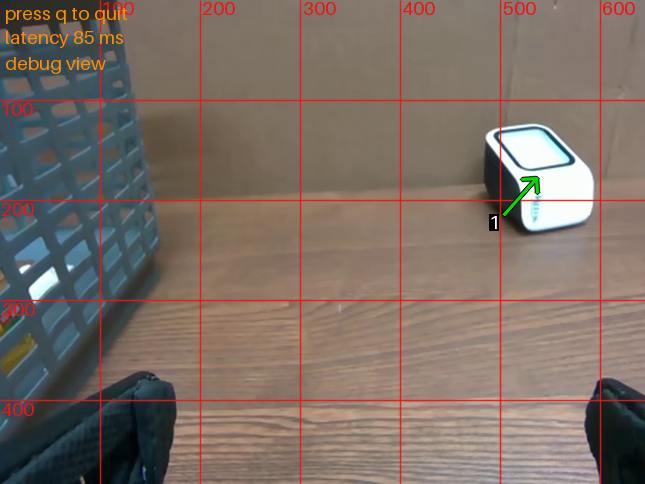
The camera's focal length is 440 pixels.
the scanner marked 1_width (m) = 0.118
